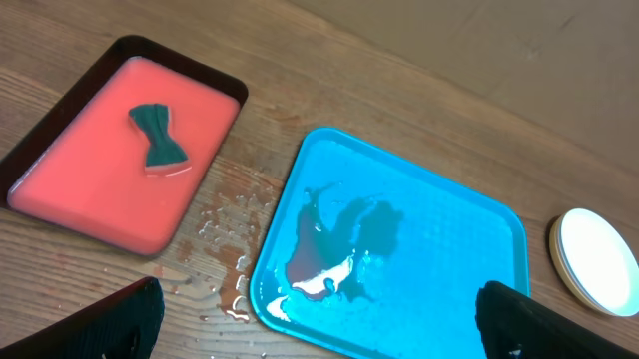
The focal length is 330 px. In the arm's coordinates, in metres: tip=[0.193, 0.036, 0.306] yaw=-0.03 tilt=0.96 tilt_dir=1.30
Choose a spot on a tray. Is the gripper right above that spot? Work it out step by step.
Tray: at (389, 243)
Spot straight below the gripper: (226, 329)
Gap right in the picture ≈ 0.215 m
Gap up in the picture ≈ 0.118 m
Picture right, in the arm's axes = (cos(yaw), sin(yaw)) = (cos(-0.03), sin(-0.03)) = (1.000, -0.030)
Picture up, in the arm's axes = (-sin(yaw), cos(yaw)) = (0.030, 1.000)
Move = gap right × picture right + gap up × picture up = 0.215 × (1.000, -0.030) + 0.118 × (0.030, 1.000) = (0.219, 0.112) m
Target = tip + move = (0.193, 0.036) + (0.219, 0.112) = (0.412, 0.148) m
Length of the move = √(0.219² + 0.112²) = 0.246 m
Lined up (within 0.02 m)? 0.246 ≥ 0.02, so no
